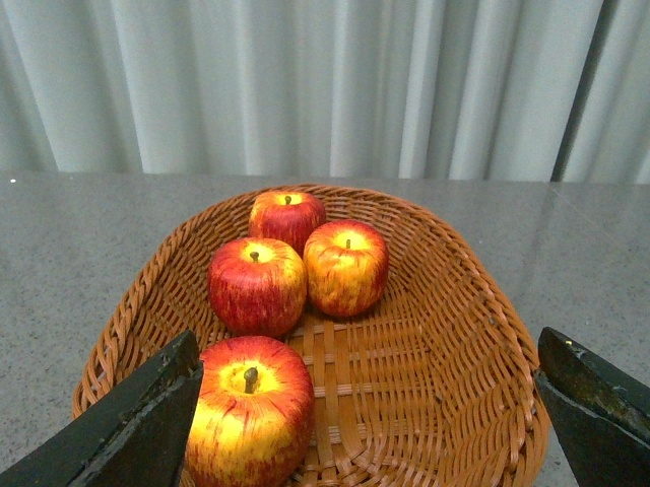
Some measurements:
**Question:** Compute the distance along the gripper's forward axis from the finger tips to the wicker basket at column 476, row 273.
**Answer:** around 15.6 cm

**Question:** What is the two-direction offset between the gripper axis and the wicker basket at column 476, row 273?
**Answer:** right by 9.6 cm / down by 8.4 cm

